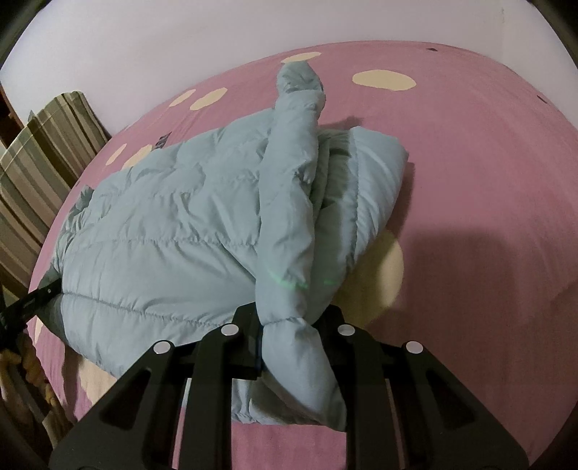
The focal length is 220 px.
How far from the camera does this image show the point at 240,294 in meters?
0.120

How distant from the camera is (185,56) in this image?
0.542 metres

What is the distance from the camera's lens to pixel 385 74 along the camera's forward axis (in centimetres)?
28.8

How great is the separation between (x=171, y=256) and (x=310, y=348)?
0.115 meters

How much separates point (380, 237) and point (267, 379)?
11.5 centimetres

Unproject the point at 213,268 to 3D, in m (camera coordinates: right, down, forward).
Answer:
(-0.044, 0.019, 0.131)

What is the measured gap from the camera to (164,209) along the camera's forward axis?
16.5 centimetres

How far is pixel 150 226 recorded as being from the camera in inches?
6.25

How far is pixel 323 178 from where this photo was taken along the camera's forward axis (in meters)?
0.123

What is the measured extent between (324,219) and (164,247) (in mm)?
113

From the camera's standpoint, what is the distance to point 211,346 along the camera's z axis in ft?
0.222

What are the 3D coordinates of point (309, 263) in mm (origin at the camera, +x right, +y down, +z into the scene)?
(10, 11, 93)

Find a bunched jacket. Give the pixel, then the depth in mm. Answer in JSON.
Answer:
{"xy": [173, 231], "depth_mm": 149}

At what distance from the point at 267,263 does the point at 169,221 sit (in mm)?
106

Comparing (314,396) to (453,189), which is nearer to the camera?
(314,396)

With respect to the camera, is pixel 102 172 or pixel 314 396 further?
pixel 102 172

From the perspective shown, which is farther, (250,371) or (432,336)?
(432,336)

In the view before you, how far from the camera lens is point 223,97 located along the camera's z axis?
41.7cm
